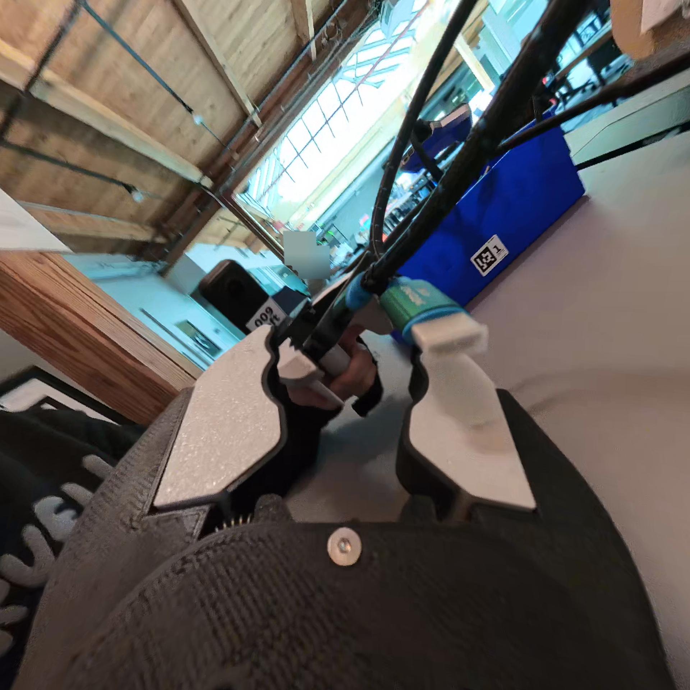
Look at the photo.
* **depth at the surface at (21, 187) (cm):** 279.1
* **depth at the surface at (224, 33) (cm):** 318.4
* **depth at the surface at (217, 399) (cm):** 8.6
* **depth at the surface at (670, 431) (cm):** 12.7
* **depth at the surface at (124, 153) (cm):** 335.5
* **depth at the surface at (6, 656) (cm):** 20.5
